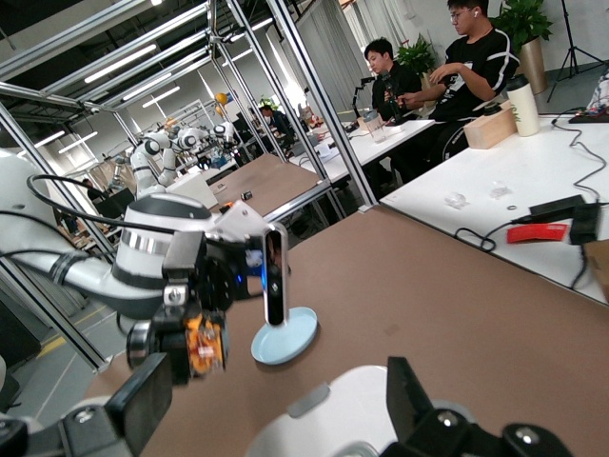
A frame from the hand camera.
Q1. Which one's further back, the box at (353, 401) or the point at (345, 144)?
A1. the point at (345, 144)

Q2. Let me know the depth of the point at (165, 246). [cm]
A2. ~48.5 centimetres

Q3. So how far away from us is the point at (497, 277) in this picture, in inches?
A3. ~30.0 inches

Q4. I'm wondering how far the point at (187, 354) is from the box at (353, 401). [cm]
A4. ~23.7 centimetres

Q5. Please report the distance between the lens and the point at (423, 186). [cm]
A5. ~134.1 centimetres

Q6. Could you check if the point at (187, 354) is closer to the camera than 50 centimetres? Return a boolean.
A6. true

